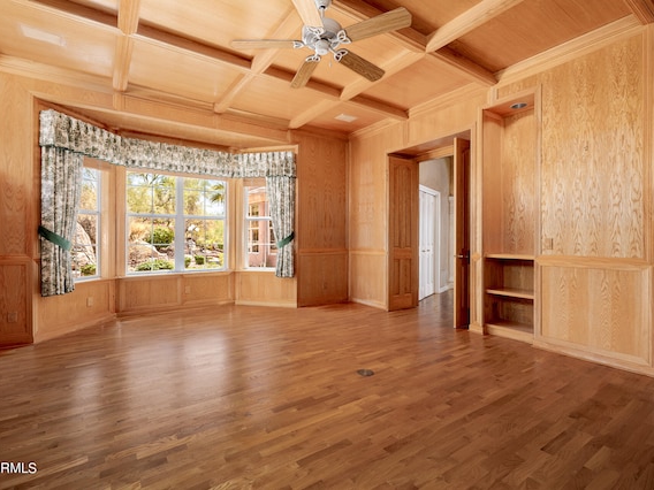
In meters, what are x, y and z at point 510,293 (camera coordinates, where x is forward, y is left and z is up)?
(3.82, -2.07, -0.55)

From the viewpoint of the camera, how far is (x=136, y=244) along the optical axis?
5.09 m

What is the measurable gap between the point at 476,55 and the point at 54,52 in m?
4.31

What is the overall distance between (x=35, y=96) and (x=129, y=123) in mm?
1051

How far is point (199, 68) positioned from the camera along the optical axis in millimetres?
3710

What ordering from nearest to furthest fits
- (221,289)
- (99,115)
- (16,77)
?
1. (16,77)
2. (99,115)
3. (221,289)

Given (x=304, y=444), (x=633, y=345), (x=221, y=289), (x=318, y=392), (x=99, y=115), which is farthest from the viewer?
(x=221, y=289)

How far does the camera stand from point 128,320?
4.65 meters

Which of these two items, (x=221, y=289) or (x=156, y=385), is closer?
(x=156, y=385)

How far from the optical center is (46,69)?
3.67m

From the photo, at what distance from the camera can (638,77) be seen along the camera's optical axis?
2.90 meters

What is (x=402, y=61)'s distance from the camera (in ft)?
11.2

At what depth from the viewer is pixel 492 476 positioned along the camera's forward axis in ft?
5.27

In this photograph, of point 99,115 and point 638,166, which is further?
point 99,115

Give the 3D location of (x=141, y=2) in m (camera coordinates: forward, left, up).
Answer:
(2.63, 1.46, 1.90)

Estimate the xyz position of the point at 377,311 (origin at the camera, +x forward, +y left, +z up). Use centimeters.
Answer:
(529, -78, -104)

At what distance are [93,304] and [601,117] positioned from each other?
6136mm

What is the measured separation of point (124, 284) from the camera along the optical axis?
4921 millimetres

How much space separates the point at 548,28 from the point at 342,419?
370 centimetres

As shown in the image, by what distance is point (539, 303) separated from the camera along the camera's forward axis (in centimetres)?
356

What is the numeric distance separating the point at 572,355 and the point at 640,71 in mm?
2591

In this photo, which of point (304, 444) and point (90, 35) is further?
point (90, 35)

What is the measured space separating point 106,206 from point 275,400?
399 cm
